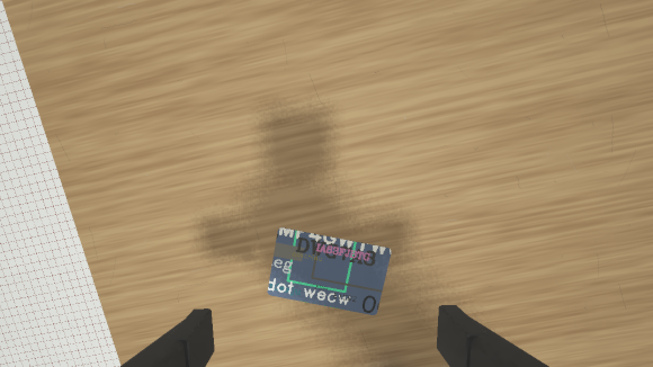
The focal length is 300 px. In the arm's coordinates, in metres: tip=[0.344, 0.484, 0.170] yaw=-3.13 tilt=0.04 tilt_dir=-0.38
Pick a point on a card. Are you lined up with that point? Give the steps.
Card: pixel (328, 271)
Going straight down, the gripper lands at: (324, 258)
Gap right in the image: about 0.002 m
Gap up in the image: about -0.011 m
Image right, in the arm's axes = (cos(yaw), sin(yaw)) = (cos(-3.13), sin(-3.13)) = (-1.000, -0.012)
Image up, in the arm's axes = (-sin(yaw), cos(yaw)) = (0.012, -1.000)
Move = gap right * image right + gap up * image up = 0.002 * (-1.000, -0.012) + (-0.011) * (0.012, -1.000) = (-0.002, 0.011) m
New position = tip + move = (0.344, 0.484) + (-0.002, 0.011) = (0.342, 0.495) m
Distance to move = sqrt((-0.002)^2 + 0.011^2) = 0.011 m
Lined up (within 0.02 m)? 0.011 < 0.02, so yes
